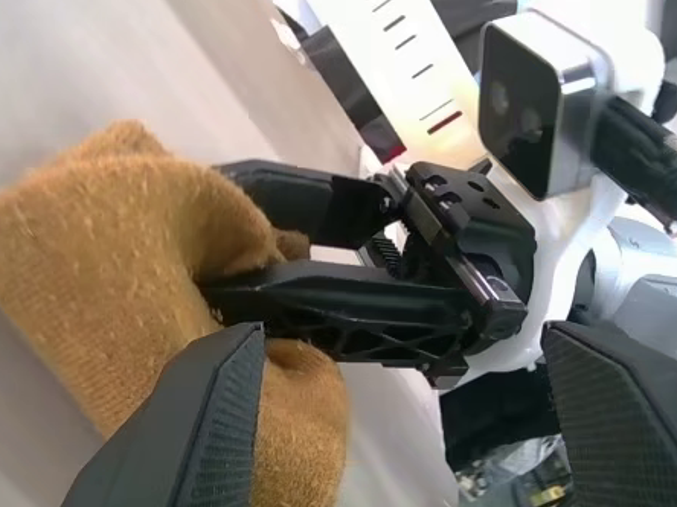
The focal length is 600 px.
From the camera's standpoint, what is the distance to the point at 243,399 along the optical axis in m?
0.09

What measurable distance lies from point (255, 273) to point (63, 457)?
0.06 m

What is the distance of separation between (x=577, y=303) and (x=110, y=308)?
0.16m

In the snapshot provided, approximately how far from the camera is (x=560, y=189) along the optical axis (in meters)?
0.16

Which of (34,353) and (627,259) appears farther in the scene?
(627,259)

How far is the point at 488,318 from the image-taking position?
0.15 meters

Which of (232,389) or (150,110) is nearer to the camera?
(232,389)

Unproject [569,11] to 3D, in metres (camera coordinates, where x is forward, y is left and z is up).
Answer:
(0.154, -0.059, 0.062)

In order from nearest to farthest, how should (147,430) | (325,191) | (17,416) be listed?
(147,430), (17,416), (325,191)

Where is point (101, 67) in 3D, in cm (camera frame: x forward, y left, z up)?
(19.1, 7.4, 5.8)

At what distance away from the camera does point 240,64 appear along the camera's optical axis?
1.105 feet

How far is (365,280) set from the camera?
0.15m

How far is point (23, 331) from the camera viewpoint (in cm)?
10.0

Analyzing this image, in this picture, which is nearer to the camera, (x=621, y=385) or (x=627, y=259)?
(x=621, y=385)

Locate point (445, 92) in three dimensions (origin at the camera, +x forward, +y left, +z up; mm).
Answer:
(314, -56, 83)

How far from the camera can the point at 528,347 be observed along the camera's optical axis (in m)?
0.18

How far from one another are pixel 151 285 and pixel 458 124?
0.25 metres

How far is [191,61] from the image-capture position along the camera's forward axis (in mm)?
269

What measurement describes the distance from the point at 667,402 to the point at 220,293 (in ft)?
0.31

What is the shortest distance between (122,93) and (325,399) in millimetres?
122

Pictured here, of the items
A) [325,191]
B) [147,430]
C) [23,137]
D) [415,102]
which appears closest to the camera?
[147,430]

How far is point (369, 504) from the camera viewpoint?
0.19 m

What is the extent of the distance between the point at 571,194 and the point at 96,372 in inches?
5.12
